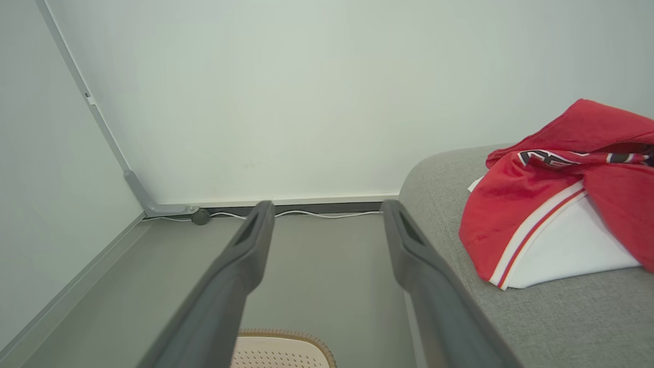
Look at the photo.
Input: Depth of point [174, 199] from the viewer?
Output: As far as I can tell, point [174, 199] is 97.9 centimeters from the camera.
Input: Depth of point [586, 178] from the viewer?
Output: As far as I can tell, point [586, 178] is 26.0 centimeters from the camera.
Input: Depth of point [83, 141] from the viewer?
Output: As far as I can tell, point [83, 141] is 74.8 centimeters from the camera.
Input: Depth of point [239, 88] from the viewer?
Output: As far as I can tell, point [239, 88] is 74.8 centimeters from the camera.
